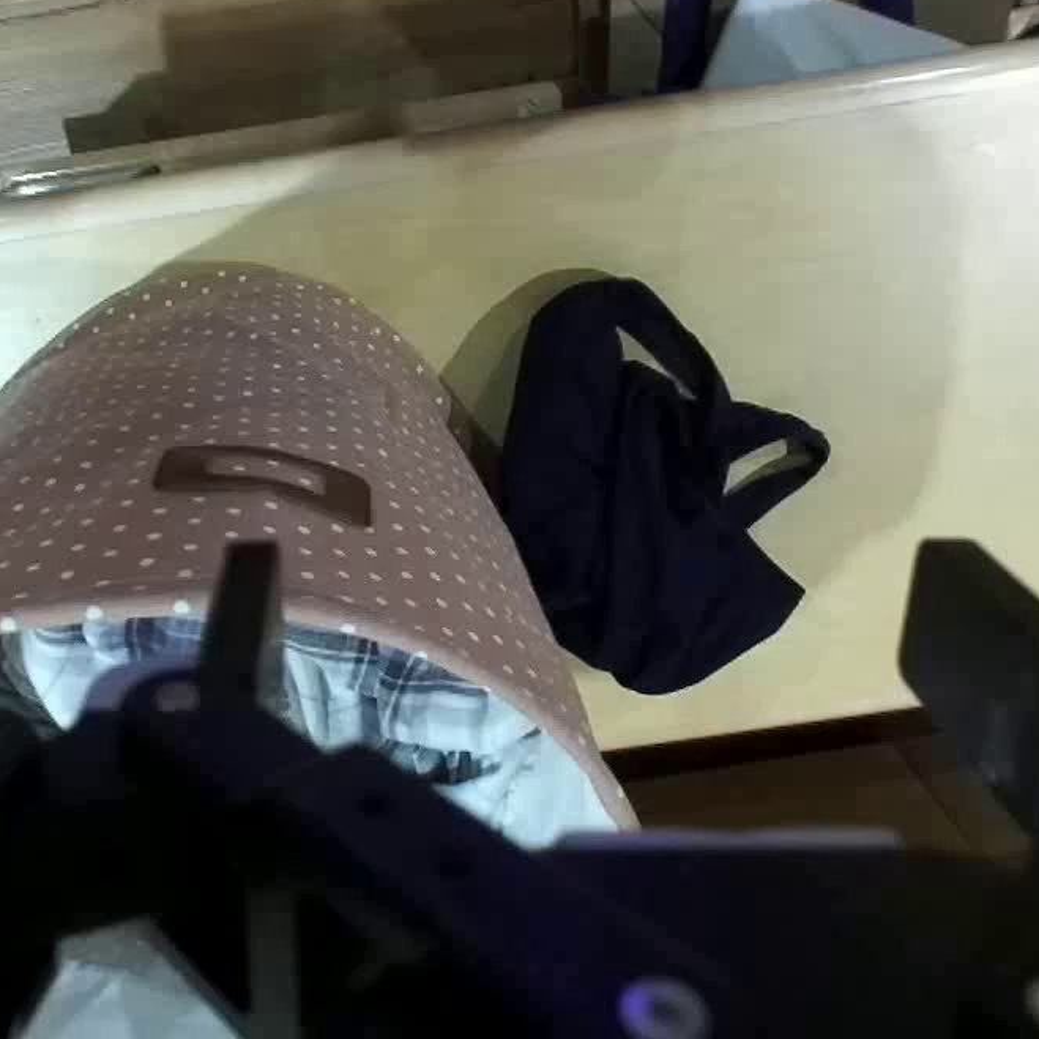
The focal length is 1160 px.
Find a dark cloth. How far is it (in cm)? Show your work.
Pixel: (661, 584)
Opposite edges: (514, 390), (786, 618)
Span in the image = √((786 - 514)² + (618 - 390)²) = 355 px
Real span ≈ 25.2 cm
Depth = focal length × real span / span in the image = 1160 × 25.2 / 355 = 82.3 cm
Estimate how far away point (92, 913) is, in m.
0.117
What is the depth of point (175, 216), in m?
0.771
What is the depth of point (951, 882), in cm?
9.4
